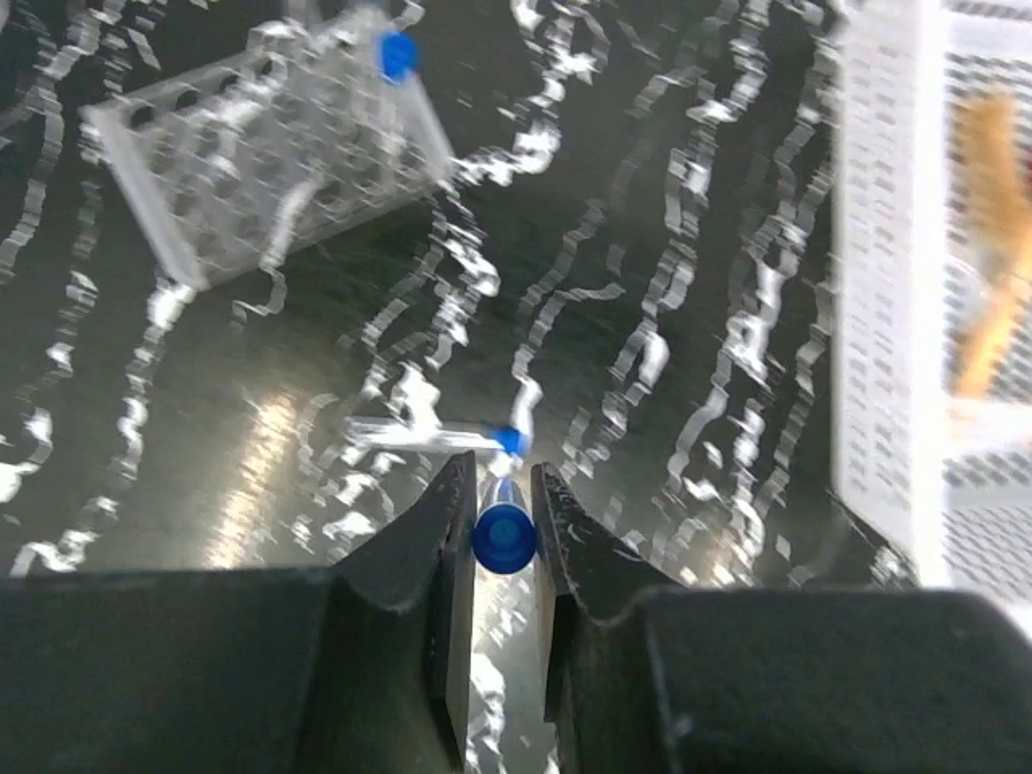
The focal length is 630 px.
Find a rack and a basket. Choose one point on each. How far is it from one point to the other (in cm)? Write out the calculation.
Rack: at (274, 153), depth ≈ 29.9 cm
Basket: at (927, 291), depth ≈ 28.2 cm
Offset in the image plane ≈ 31.0 cm
Depth offset = 29.9 − 28.2 = 1.7 cm
Distance = √(offset in the image plane² + depth offset²) = √(31.0² + 1.7²) = 31.0 cm
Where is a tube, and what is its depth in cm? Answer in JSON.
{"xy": [505, 537], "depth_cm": 12.4}
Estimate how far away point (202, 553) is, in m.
0.30
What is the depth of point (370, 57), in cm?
30.7
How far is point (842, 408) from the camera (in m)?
0.36
